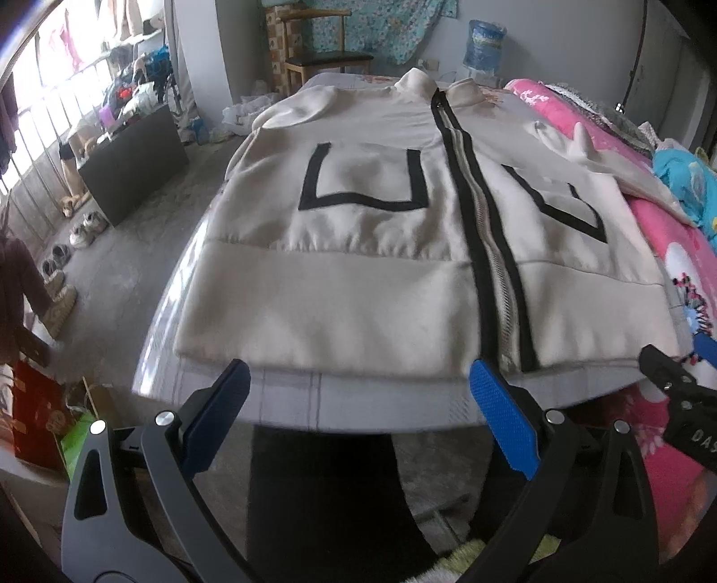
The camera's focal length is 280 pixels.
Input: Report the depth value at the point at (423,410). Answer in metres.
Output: The depth is 0.152 metres.
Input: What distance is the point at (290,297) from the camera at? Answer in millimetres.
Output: Approximately 179 millimetres.
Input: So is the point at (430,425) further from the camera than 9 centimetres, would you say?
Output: yep
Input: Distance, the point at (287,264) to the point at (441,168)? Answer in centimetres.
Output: 19.7 centimetres or so.
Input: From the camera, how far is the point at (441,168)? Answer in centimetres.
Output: 27.1 centimetres or so.
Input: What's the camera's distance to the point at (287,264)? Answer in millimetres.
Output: Around 193 millimetres.
